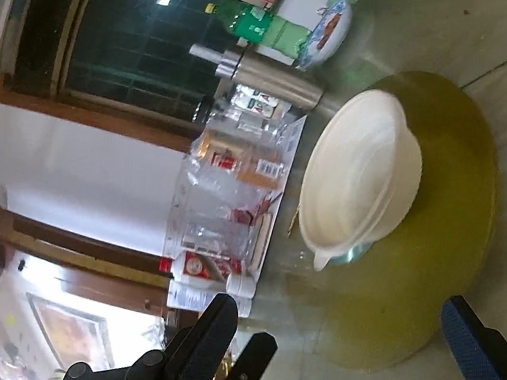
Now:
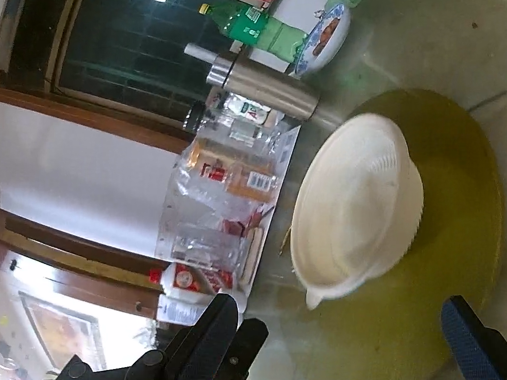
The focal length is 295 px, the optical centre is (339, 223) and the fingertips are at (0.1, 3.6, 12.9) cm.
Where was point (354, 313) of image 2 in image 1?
[360, 281]
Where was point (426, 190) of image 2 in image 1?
[424, 160]
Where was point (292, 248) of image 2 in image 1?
[301, 220]
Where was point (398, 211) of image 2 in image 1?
[398, 177]
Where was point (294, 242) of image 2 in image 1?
[303, 214]
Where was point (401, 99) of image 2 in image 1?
[400, 82]
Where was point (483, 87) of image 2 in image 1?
[476, 65]
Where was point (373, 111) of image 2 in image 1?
[374, 88]
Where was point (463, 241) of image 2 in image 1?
[459, 203]
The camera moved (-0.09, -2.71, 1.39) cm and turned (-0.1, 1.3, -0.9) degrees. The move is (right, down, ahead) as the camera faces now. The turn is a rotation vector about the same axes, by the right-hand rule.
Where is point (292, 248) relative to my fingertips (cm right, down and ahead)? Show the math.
In image 1: (301, 220)
Lens distortion: small
Without the rotation = (301, 220) rotated by (0.1, -1.3, 0.9) degrees = (294, 219)
Shift in y = 219 - 248 = -29 px
Pixels from centre = 219 - 223 = -4 px
Depth = (focal length · move down - pixels from centre · move ahead) / shift = (295 · (-2.71) - (-4) · 1.39) / (-29) = (-799.45 - (-5.56)) / (-29) = -793.89 / (-29) = 27.4 cm
Right of the camera = (x - centre x) · depth / focal length = (292 - 339) · 27.4 / 295 = -4.4 cm
Down from the camera = (y - centre y) · depth / focal length = (248 - 223) · 27.4 / 295 = 2.3 cm
From the fingertips = (right, down, depth) - fingertips = (-4.4, 2.3, 27.4) - (0.1, 3.6, 12.9) = (-4.5, -1.3, 14.5) cm
Is that point where the fingertips would close? no
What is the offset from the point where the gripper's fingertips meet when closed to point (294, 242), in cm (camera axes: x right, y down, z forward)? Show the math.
In image 1: (303, 214)
Lens distortion: small
Without the rotation = (303, 214) rotated by (0.1, -1.3, 0.9) degrees = (296, 213)
Shift in y = 213 - 242 = -29 px
Pixels from centre = 213 - 223 = -10 px
Depth = (focal length · move down - pixels from centre · move ahead) / shift = (295 · (-2.71) - (-10) · 1.39) / (-29) = (-799.45 - (-13.9)) / (-29) = -785.55 / (-29) = 27.1 cm
Right of the camera = (x - centre x) · depth / focal length = (294 - 339) · 27.1 / 295 = -4.1 cm
Down from the camera = (y - centre y) · depth / focal length = (242 - 223) · 27.1 / 295 = 1.7 cm
From the fingertips = (right, down, depth) - fingertips = (-4.1, 1.7, 27.1) - (0.1, 3.6, 12.9) = (-4.2, -1.9, 14.2) cm
Is that point where the fingertips would close? no
